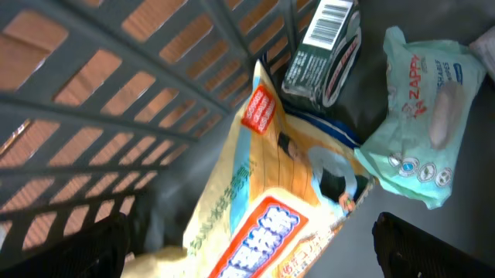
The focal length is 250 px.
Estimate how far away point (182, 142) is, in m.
0.193
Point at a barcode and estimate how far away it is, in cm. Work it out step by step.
Position in the image: (323, 22)
Opposite edges: (314, 17), (341, 29)
Size in the image = sqrt((341 - 314)**2 + (29 - 17)**2) = 30 px
Real size ~ 1.8 cm
Distance = focal length * real size / size in the image = 250 * 1.8 / 30 = 15.0 cm
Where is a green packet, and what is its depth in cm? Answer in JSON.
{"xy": [323, 59], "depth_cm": 15.4}
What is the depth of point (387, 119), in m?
0.177
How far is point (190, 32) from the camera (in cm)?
10.5
